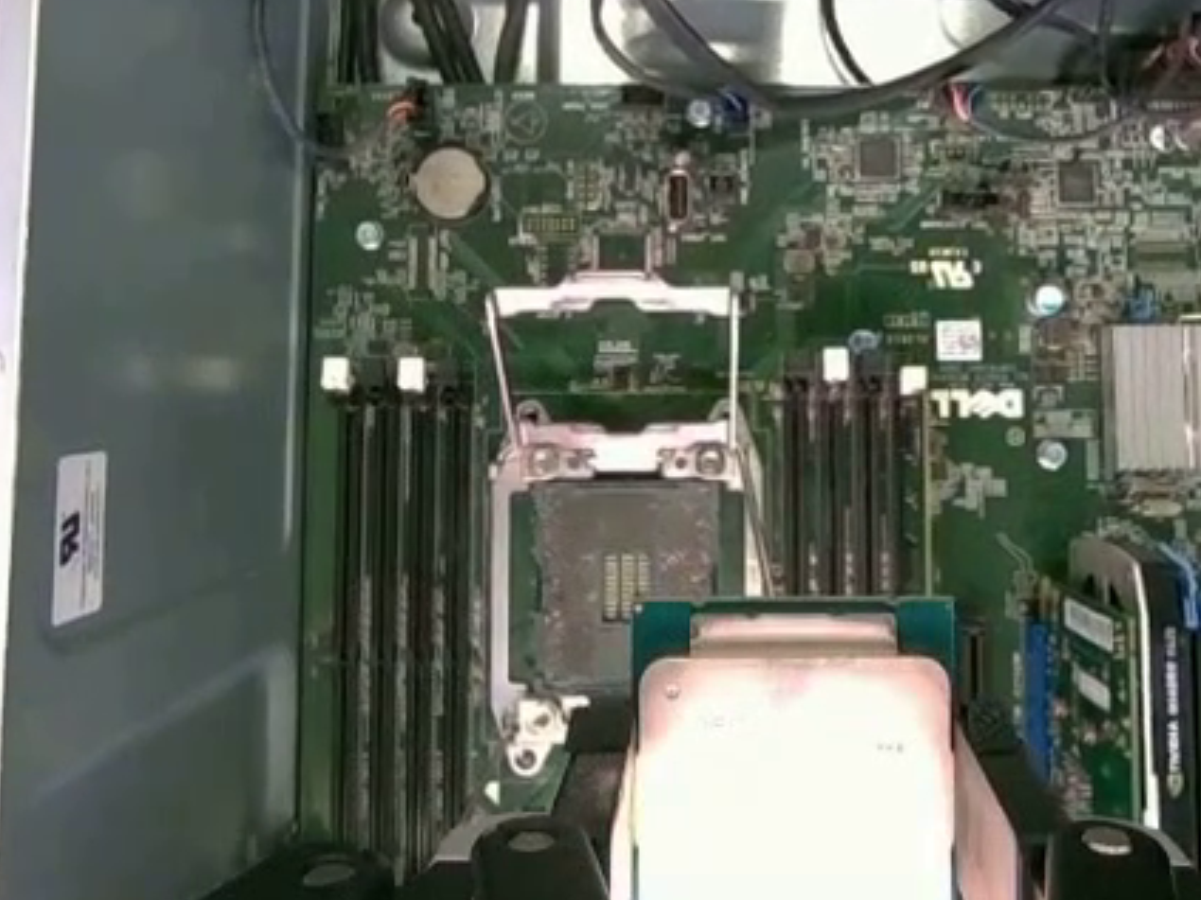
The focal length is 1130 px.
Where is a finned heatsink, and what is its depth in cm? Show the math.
Position in the image: (1188, 398)
Endpoints: (1188, 322), (1188, 469)
Span in pixels = 469 - 322 = 147 px
Actual span: about 4.1 cm
Depth = focal length * actual span / span in pixels = 1130 * 4.1 / 147 = 31.5 cm
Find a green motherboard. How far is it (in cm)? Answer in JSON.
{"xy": [963, 259], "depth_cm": 32.6}
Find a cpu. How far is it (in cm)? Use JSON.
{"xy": [793, 793], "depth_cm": 14.7}
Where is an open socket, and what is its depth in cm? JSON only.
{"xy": [609, 583], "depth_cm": 31.3}
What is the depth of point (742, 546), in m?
0.315
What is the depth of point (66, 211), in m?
0.197
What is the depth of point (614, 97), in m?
0.328
